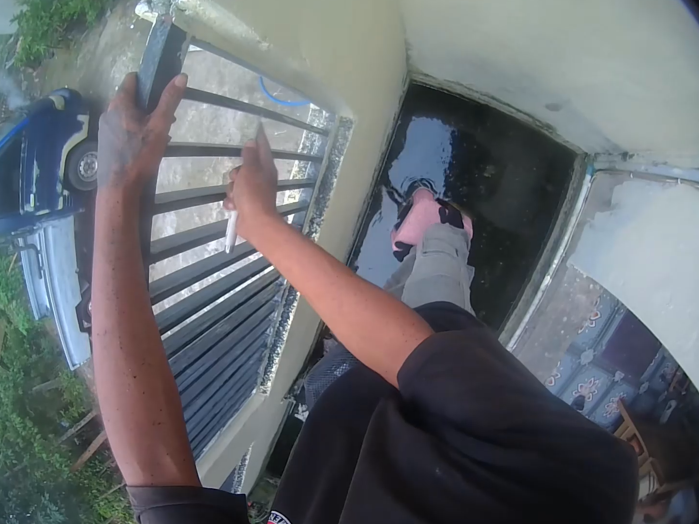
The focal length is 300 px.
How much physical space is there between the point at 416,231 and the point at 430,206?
4.72 inches

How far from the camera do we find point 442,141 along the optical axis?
1.337 meters

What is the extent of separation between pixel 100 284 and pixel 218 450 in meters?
0.932

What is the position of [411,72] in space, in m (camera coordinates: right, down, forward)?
(0.309, -0.864, 1.143)

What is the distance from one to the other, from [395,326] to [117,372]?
0.275 m

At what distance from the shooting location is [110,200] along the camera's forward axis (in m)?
0.185

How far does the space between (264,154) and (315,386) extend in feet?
1.122

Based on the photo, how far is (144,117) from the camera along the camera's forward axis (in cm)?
19.6

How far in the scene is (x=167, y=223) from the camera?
2.701 meters

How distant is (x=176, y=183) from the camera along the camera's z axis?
8.135 ft

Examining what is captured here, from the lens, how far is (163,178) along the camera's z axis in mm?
2574

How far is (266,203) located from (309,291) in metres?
0.118

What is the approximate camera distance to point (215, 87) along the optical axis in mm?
2107

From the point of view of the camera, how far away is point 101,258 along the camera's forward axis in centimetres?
17.9

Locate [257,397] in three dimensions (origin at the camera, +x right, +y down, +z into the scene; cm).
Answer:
(-36.1, 54.9, 107.2)

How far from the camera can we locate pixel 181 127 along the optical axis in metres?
2.292

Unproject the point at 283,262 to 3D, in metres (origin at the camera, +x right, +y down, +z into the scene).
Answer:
(-0.077, 0.000, 0.341)

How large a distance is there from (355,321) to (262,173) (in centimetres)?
21.5
